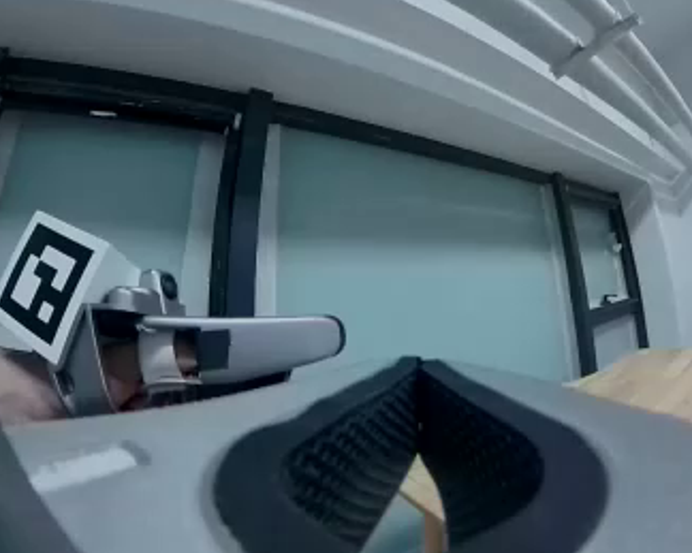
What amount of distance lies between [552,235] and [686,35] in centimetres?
308.7

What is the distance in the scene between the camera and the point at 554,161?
1.483 metres

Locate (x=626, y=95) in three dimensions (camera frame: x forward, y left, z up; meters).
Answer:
(1.115, -1.473, 0.903)

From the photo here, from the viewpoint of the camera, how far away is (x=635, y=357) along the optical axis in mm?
1117

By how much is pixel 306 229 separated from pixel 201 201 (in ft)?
1.161

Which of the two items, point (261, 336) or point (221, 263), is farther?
point (221, 263)

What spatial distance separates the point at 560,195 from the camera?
1636mm

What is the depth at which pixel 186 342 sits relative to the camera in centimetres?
15.5

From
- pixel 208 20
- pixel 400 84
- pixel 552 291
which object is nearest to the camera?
pixel 208 20

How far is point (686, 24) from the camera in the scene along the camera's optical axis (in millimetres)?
1426

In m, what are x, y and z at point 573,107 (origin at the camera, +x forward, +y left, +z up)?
(1.277, -1.198, 0.860)

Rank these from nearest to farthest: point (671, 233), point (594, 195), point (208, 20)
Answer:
point (208, 20) < point (594, 195) < point (671, 233)

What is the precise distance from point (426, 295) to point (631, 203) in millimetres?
2137

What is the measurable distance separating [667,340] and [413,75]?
262.6cm

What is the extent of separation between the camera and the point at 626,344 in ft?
6.303

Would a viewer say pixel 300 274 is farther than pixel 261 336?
Yes

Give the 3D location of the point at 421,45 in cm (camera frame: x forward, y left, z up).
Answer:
(95.5, -25.2, 83.3)

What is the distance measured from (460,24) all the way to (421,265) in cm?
96.1

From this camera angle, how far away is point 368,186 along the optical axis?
124.2cm

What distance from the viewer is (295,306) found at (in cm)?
109.4

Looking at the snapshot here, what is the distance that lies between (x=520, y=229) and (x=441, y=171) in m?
0.591

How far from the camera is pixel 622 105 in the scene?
1206mm
